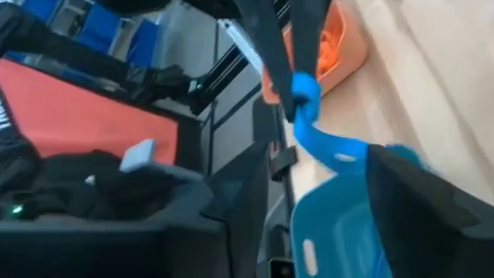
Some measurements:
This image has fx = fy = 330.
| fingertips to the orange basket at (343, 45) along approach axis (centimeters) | 29.1 |
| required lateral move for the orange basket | right |
